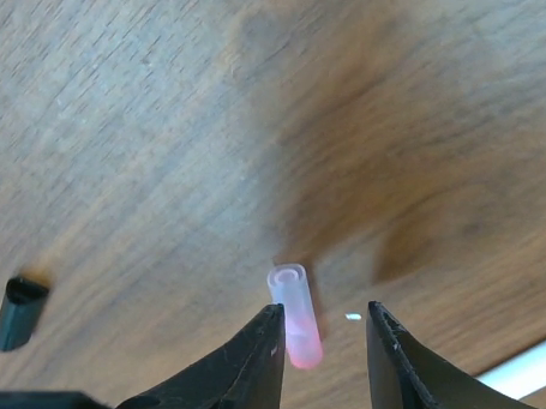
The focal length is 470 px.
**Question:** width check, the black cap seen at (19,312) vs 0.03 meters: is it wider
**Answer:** no

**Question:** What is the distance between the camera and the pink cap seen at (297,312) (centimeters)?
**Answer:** 16.3

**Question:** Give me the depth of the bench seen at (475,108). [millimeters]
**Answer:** 124

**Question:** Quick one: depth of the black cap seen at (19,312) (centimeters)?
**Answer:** 16.5

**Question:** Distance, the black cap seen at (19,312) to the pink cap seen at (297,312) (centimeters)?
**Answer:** 9.8

